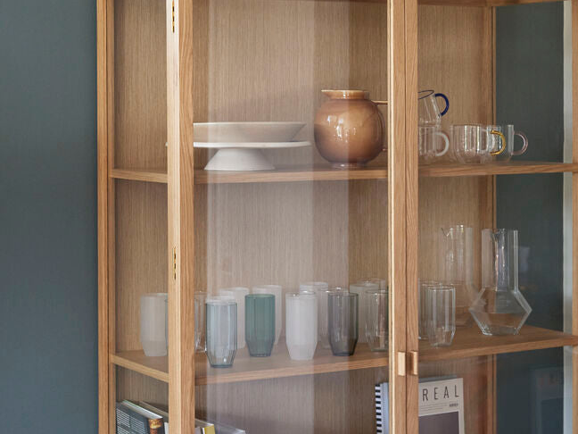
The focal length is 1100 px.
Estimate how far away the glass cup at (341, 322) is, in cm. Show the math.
Endpoints: (342, 288), (342, 357)
Physical span ≈ 13.2 cm
Span in the image = 357 − 288 = 69 px
Depth = focal length × physical span / span in the image = 1100 × 13.2 / 69 = 210.4 cm
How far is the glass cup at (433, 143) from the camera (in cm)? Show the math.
Endpoints: (433, 125), (433, 161)
Physical span ≈ 7.1 cm
Span in the image = 161 − 125 = 36 px
Depth = focal length × physical span / span in the image = 1100 × 7.1 / 36 = 216.9 cm
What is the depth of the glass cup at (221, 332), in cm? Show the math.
Endpoints: (221, 296), (221, 369)
Physical span ≈ 13.1 cm
Span in the image = 369 − 296 = 73 px
Depth = focal length × physical span / span in the image = 1100 × 13.1 / 73 = 197.4 cm
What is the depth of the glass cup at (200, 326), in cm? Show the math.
Endpoints: (199, 291), (198, 352)
Physical span ≈ 10.8 cm
Span in the image = √((199 − 198)² + (352 − 291)²) = 61 px
Depth = focal length × physical span / span in the image = 1100 × 10.8 / 61 = 194.8 cm
